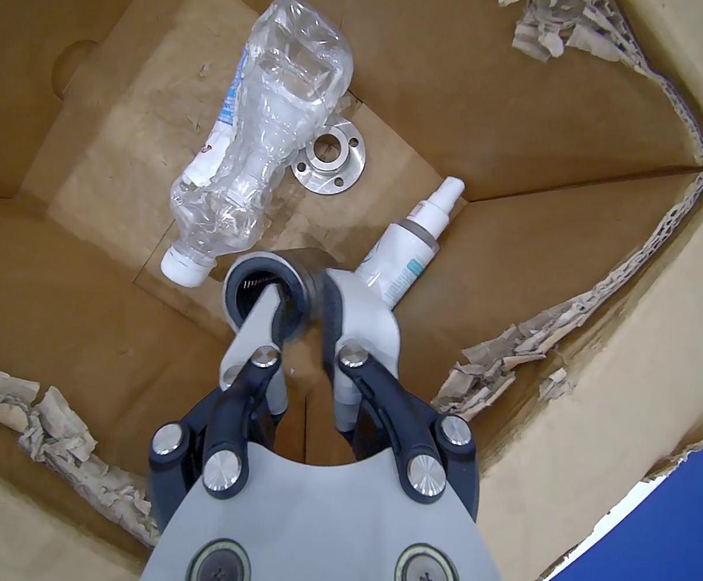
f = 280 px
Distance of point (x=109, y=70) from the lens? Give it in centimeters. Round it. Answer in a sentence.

Measured from the camera, point (x=109, y=70) is 17 cm away.

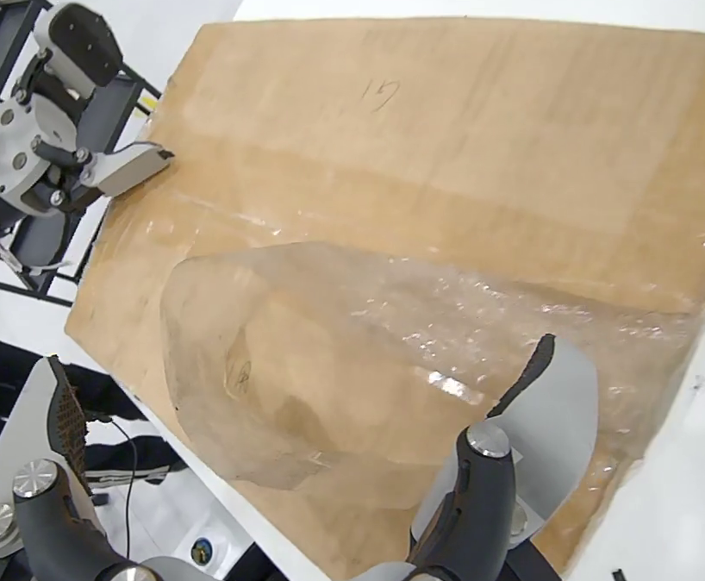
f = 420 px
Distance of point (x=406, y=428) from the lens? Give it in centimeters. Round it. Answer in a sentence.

Measured from the camera, point (x=406, y=428) is 16 cm away.

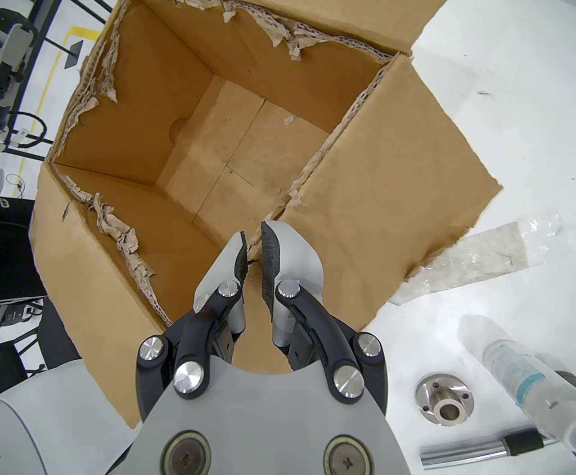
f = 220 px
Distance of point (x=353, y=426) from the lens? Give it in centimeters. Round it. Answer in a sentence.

Measured from the camera, point (x=353, y=426) is 5 cm away.

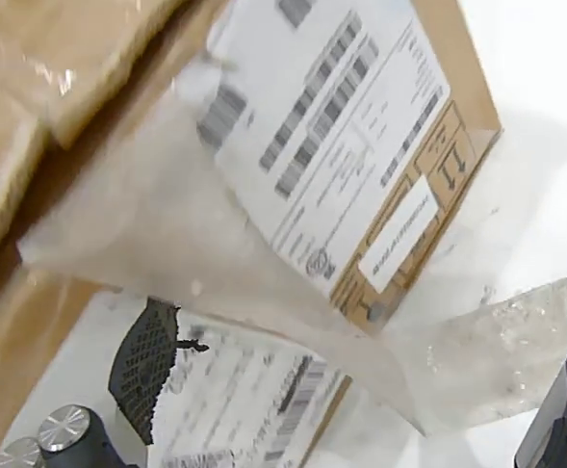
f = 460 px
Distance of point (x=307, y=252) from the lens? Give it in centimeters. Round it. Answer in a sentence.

Measured from the camera, point (x=307, y=252) is 17 cm away.

